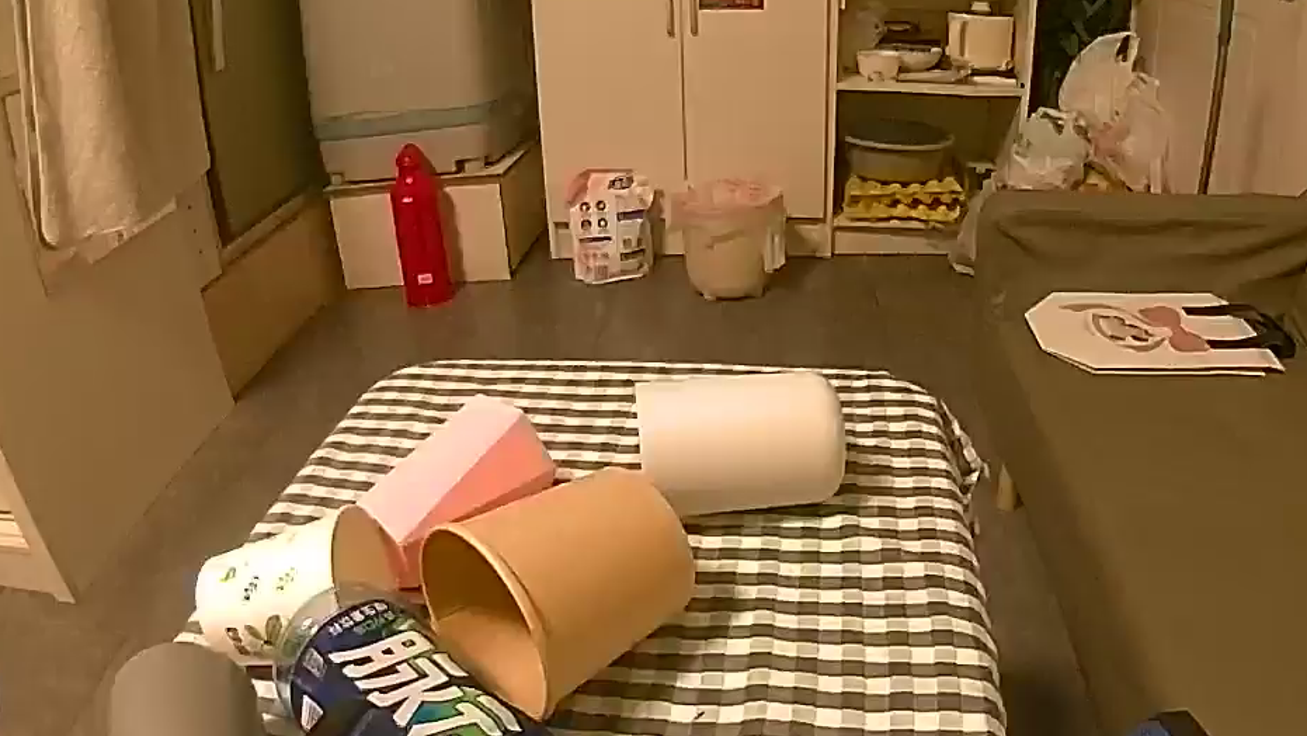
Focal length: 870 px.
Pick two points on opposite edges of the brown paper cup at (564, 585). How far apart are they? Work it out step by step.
Real size ≈ 7.3 cm
Edges: (504, 507), (618, 656)
Size in the image = √((618 − 504)² + (656 − 507)²) = 188 px
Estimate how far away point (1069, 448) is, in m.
0.879
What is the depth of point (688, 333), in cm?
180.2
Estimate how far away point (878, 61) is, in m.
1.985
